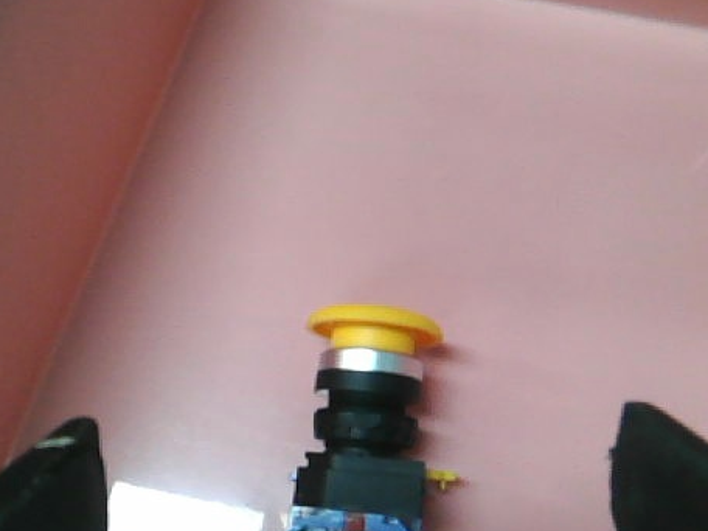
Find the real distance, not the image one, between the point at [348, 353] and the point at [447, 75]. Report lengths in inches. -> 4.7
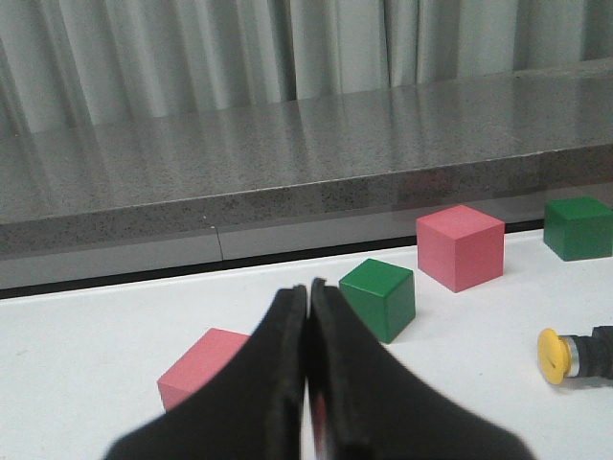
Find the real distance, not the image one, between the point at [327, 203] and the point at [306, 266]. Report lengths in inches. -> 3.1
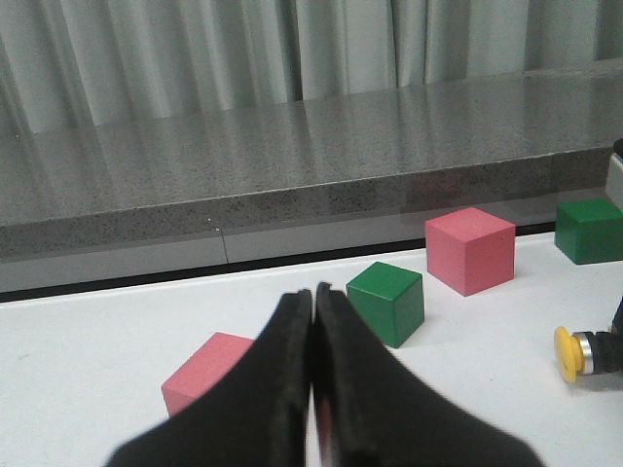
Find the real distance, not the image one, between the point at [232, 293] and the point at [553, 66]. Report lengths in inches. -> 39.9
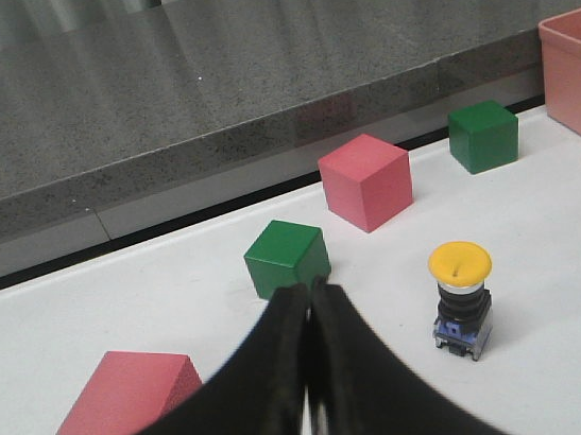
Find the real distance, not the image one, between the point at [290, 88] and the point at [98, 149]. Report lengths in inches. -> 8.1
